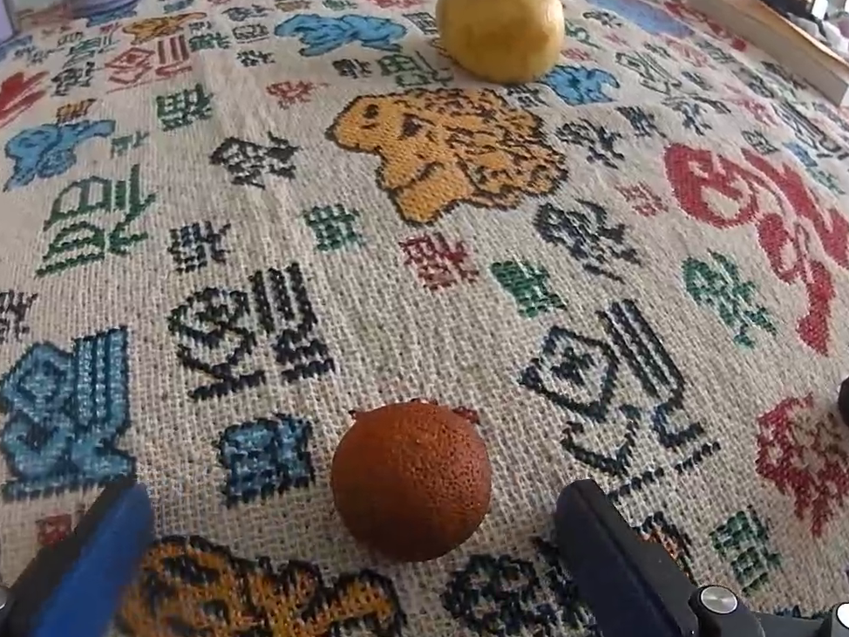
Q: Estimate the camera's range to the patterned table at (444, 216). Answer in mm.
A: ~173 millimeters
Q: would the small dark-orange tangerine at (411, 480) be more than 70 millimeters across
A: nope
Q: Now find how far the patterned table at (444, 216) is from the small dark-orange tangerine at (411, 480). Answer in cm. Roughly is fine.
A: ~11 centimeters
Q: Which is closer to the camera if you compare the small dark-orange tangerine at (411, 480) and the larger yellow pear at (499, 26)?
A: the small dark-orange tangerine
